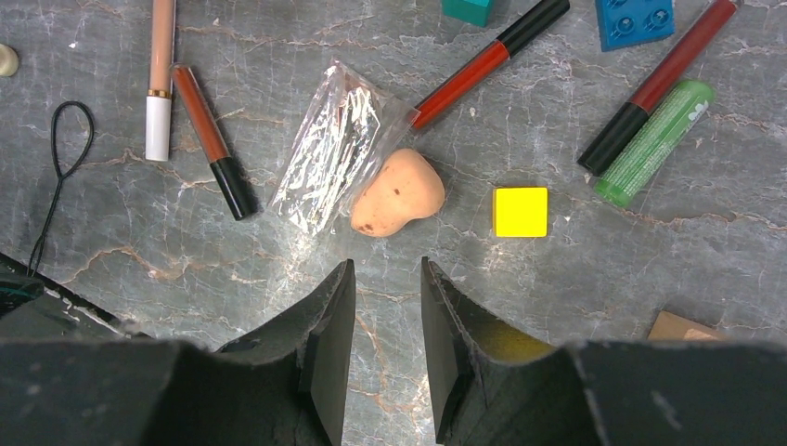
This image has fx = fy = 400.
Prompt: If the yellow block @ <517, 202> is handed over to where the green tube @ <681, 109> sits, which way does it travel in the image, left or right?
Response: right

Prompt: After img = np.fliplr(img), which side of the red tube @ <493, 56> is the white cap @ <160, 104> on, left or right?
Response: right

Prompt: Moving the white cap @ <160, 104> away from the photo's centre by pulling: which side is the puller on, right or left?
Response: left

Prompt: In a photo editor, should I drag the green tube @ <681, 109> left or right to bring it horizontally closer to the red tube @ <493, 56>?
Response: left

